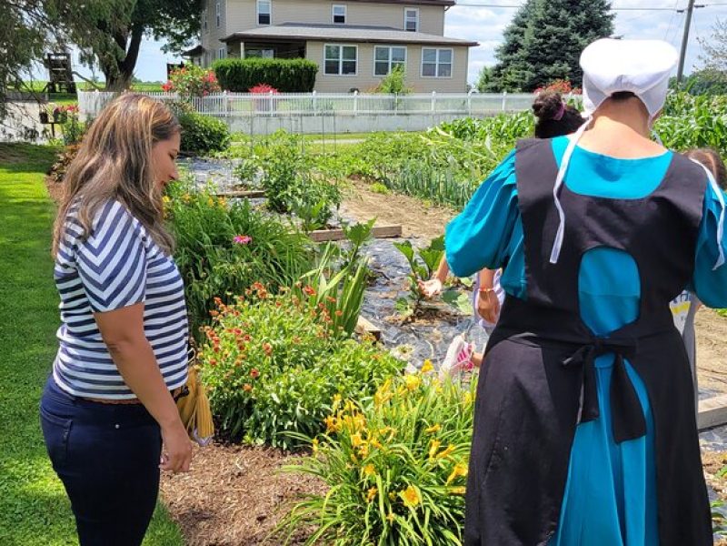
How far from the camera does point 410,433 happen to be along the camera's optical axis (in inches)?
113

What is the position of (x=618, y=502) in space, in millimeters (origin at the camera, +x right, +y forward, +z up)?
(628, 1748, -566)

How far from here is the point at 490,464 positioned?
1.81 metres

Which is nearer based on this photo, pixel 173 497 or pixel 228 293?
pixel 173 497

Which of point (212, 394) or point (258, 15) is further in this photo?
point (258, 15)

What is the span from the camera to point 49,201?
10.5 meters

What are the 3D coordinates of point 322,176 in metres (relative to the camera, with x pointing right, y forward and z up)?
(-0.56, 9.66, 1.31)

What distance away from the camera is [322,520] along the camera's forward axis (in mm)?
2719

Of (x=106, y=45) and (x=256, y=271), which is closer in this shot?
(x=256, y=271)

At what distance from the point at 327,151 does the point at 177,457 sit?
1439cm

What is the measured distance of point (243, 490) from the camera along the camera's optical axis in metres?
3.28

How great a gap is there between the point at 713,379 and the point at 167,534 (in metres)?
3.60

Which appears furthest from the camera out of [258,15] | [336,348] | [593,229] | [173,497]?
[258,15]

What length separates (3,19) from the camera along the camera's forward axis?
14102 mm

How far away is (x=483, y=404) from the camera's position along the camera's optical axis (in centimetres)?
186

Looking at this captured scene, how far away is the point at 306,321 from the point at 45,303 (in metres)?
3.17

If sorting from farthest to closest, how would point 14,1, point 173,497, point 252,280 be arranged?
1. point 14,1
2. point 252,280
3. point 173,497

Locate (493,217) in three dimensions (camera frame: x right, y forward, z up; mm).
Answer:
(323, 1759, 136)

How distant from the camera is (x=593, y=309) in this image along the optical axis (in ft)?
5.59

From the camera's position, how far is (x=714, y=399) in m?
4.15

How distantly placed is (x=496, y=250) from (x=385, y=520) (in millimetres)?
1273

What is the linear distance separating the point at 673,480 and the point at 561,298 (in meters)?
0.57

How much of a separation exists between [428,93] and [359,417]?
35658mm
